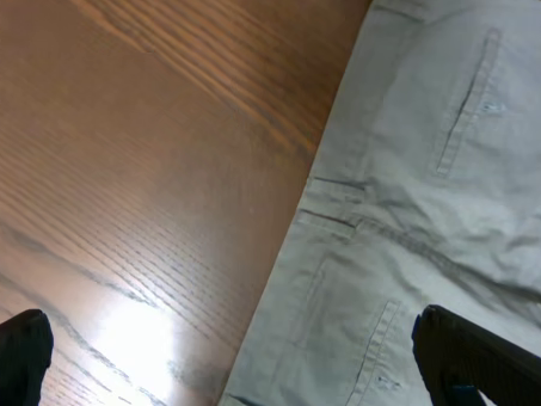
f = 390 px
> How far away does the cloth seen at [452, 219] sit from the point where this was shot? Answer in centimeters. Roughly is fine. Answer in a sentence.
In camera coordinates, the cloth has a depth of 35 cm.
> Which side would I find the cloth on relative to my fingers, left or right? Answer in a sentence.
For alignment with the cloth, the direction of travel is right.
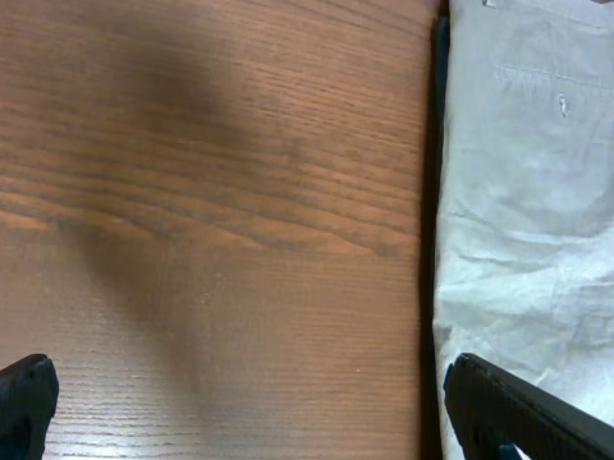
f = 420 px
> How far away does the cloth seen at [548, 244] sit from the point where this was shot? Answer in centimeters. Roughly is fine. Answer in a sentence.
In camera coordinates, the cloth has a depth of 36 cm.
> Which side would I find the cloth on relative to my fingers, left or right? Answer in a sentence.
For alignment with the cloth, the direction of travel is right.
